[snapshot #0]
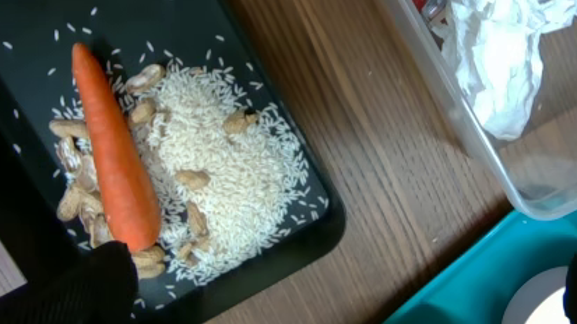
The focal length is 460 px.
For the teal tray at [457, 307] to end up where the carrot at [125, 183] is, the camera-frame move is 21.7 cm left, 9.8 cm up and 4.9 cm back.
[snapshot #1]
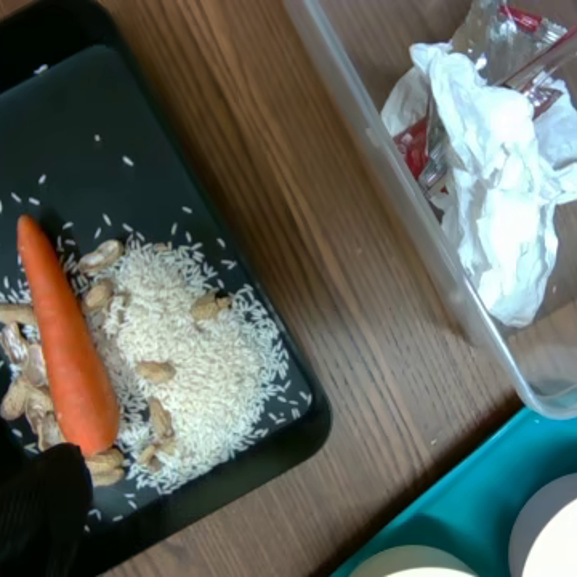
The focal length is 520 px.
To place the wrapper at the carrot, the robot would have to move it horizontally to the left in the image.
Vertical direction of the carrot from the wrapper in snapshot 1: down
